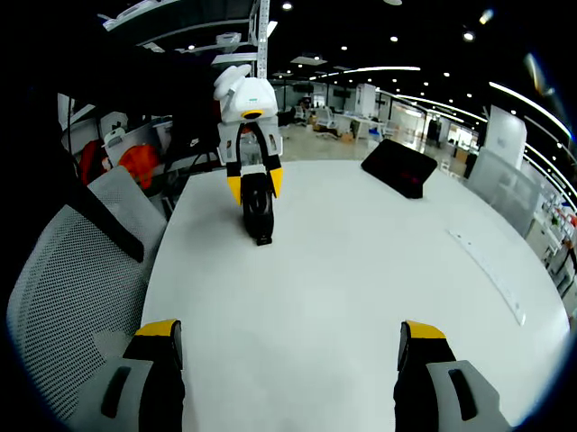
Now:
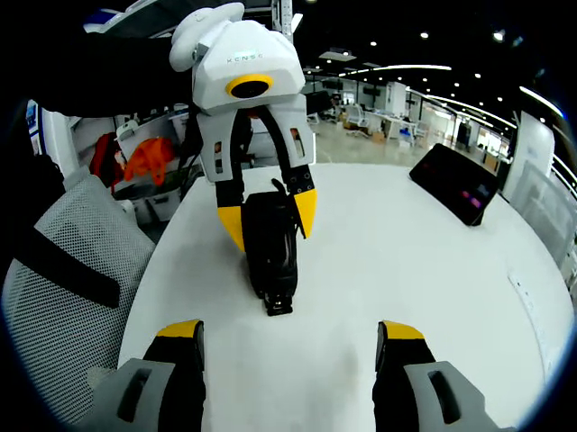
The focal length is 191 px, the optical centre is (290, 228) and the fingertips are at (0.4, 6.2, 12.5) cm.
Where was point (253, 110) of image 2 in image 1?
[249, 124]
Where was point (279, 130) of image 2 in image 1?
[263, 135]
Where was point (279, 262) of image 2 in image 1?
[262, 206]
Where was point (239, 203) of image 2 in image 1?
[239, 176]
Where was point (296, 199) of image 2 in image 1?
[271, 173]
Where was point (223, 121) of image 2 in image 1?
[232, 128]
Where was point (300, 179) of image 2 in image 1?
[273, 162]
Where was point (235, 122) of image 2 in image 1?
[239, 130]
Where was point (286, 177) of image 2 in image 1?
[265, 162]
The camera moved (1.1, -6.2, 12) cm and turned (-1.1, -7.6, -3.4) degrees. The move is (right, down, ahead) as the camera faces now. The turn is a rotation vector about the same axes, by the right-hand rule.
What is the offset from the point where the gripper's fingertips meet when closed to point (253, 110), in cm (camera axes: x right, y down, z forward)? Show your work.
Match in image 1: (249, 124)
Lens distortion: too large to triangulate
Estimated depth: about 15.1 cm
Right of the camera: about -3.4 cm
Down from the camera: about -11.1 cm
From the fingertips = (right, down, depth) - fingertips = (-3.4, -11.1, 15.1) - (0.4, 6.2, 12.5) = (-3.8, -17.3, 2.6) cm
Between the fingers? no
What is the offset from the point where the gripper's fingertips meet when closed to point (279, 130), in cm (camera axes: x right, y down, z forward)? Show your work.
Match in image 1: (263, 135)
Lens distortion: too large to triangulate
Estimated depth: about 14.2 cm
Right of the camera: about -0.9 cm
Down from the camera: about -8.1 cm
From the fingertips = (right, down, depth) - fingertips = (-0.9, -8.1, 14.2) - (0.4, 6.2, 12.5) = (-1.3, -14.3, 1.7) cm
Between the fingers? no
